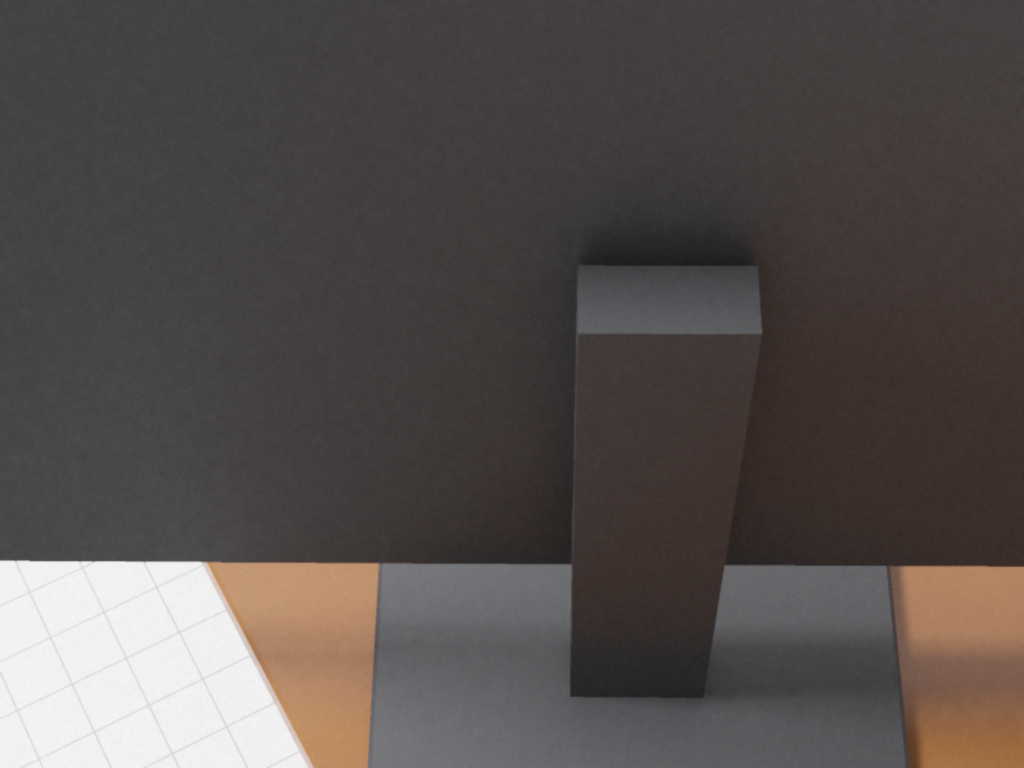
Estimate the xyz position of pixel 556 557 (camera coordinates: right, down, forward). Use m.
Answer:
(0.017, 0.068, 0.780)

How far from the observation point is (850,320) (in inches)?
25.16

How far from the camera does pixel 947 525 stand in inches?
29.67

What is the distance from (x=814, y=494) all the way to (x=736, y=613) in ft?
0.416

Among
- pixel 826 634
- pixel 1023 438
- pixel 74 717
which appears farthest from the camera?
pixel 74 717

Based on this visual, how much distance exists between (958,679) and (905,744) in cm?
4.3

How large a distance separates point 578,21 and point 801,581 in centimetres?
39.1

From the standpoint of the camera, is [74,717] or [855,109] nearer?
[855,109]

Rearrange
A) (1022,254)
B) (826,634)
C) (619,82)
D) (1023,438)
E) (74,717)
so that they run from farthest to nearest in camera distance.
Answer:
1. (74,717)
2. (826,634)
3. (1023,438)
4. (1022,254)
5. (619,82)

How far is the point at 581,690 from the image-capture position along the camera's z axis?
32.37 inches

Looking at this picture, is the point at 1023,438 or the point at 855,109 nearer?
the point at 855,109

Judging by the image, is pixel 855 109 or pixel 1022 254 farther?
pixel 1022 254

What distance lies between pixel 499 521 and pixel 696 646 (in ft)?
0.317

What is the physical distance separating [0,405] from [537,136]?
23.6cm

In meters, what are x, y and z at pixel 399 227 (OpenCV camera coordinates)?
(-0.034, -0.047, 0.601)

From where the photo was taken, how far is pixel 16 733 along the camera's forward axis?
5.348ft

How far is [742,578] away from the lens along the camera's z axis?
2.809 feet

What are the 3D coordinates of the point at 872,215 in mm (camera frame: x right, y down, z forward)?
(107, -50, 593)

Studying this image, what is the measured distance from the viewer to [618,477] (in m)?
0.673

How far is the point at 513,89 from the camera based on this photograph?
1.795 ft

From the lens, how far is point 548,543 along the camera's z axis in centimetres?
77.0

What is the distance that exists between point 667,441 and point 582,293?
0.071 meters

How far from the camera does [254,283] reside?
0.626m
